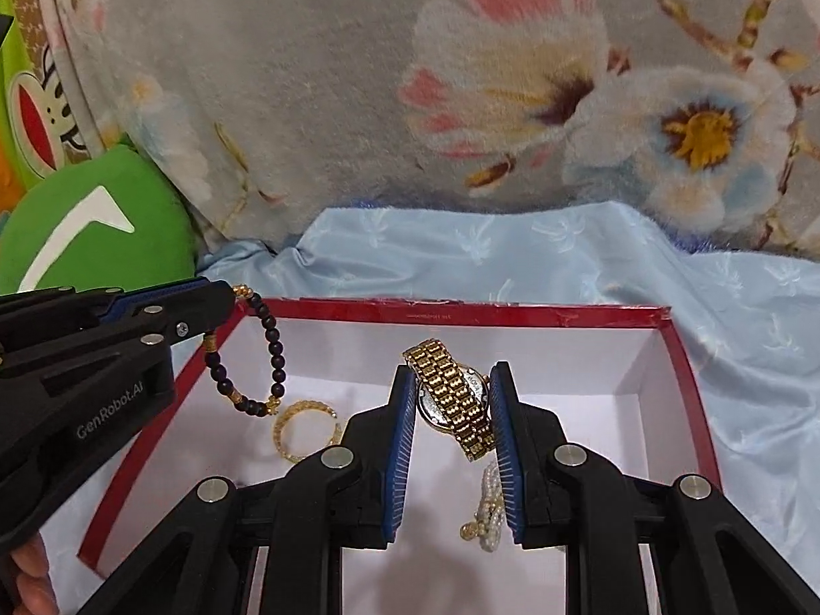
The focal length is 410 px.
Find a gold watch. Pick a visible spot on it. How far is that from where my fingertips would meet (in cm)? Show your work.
Where the fingertips would meet: pixel (457, 391), depth ≈ 12.9 cm
Gold watch: pixel (453, 399), depth ≈ 12.5 cm
Ahead = object depth - fingertip depth = 12.5 - 12.9 = -0.4 cm
Right of the fingertips ≈ -0.1 cm
Down from the fingertips ≈ 0.2 cm
Distance = √(ahead² + right² + down²) = √((-0.4)² + (-0.1)² + 0.2²) = 0.5 cm
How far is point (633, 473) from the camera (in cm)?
24.2
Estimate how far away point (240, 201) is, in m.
0.469
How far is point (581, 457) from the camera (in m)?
0.076
